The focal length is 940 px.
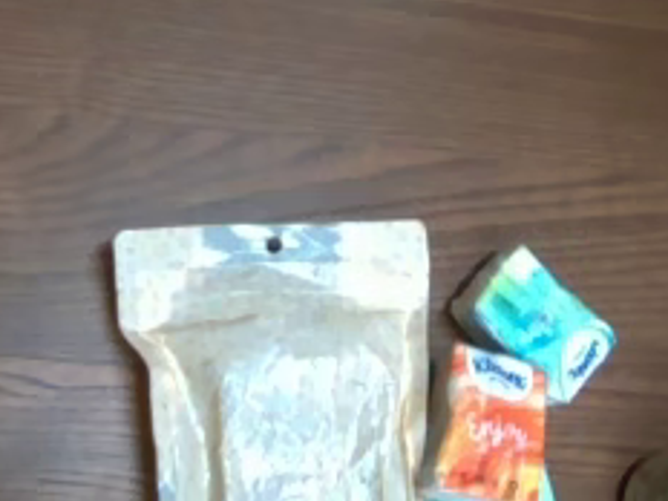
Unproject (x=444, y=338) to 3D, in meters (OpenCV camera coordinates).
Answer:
(0.057, 0.047, 0.507)

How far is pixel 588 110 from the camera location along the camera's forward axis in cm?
57.5

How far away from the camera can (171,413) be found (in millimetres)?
417

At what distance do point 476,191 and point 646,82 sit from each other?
14.3 centimetres

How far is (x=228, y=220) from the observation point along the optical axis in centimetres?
47.6

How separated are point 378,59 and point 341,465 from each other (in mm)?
226

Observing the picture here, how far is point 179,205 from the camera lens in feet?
1.535

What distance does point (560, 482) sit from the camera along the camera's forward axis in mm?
515

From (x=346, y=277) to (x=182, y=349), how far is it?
0.298 feet

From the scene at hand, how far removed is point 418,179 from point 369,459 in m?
0.161

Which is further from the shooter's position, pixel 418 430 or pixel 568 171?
pixel 568 171

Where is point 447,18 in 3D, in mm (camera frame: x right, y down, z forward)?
(63, -132, 552)

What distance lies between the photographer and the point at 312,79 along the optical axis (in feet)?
1.676

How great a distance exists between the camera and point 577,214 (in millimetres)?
556

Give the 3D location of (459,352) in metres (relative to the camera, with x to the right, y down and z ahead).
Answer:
(0.060, 0.050, 0.466)

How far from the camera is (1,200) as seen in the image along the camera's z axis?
1.426 feet

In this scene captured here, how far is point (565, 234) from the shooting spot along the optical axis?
1.805 ft

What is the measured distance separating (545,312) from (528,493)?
0.100 m

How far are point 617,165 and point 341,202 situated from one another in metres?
0.179

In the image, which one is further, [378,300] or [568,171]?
[568,171]
